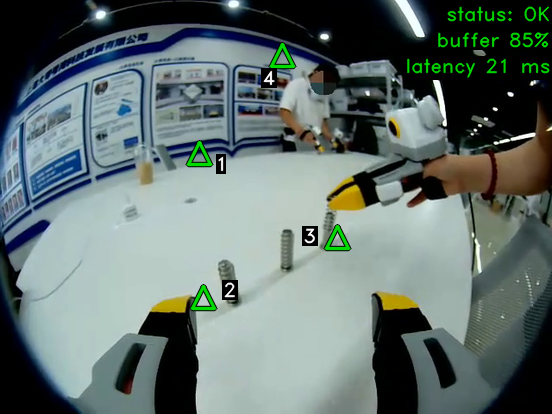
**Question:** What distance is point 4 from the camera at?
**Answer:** 199.9 cm

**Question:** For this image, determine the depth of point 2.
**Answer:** 18.3 cm

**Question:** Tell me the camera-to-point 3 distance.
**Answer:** 30.2 cm

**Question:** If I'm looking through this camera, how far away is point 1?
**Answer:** 196.5 cm

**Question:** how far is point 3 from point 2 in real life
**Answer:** 22.9 cm

